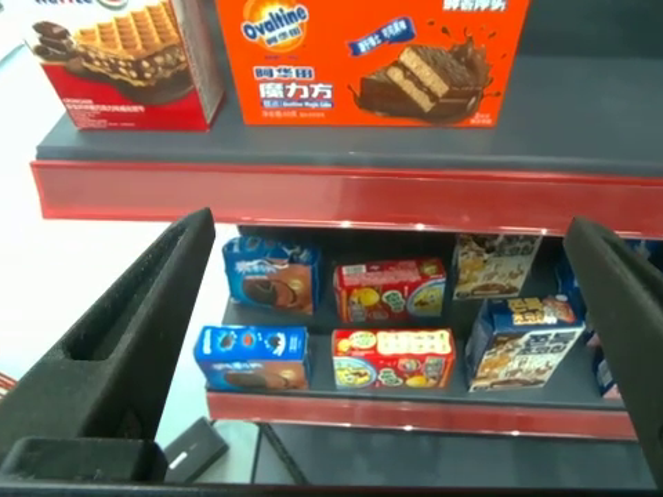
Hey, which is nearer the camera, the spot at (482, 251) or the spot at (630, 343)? spot at (630, 343)
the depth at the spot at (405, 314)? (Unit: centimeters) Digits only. 60.6
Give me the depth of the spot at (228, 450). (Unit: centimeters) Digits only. 93.0
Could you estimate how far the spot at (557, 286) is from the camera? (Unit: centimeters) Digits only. 64.3
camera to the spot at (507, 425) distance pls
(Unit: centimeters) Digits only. 56.8
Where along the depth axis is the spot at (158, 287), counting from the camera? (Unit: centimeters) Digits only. 9.6
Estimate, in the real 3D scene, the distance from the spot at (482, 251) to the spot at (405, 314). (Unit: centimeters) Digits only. 13.0
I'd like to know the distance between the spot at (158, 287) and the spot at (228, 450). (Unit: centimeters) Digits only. 94.2
